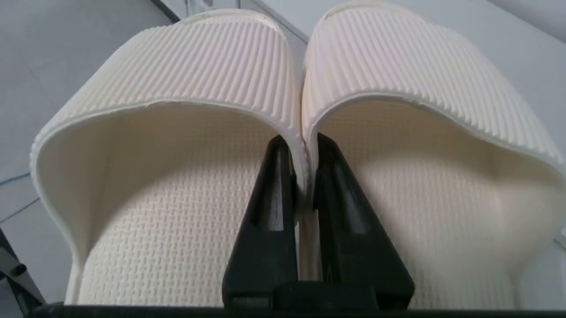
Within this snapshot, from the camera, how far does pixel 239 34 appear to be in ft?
0.626

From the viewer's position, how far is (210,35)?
0.186m

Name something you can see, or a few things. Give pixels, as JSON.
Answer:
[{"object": "slippers", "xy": [221, 115]}]

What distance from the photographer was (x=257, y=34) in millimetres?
194
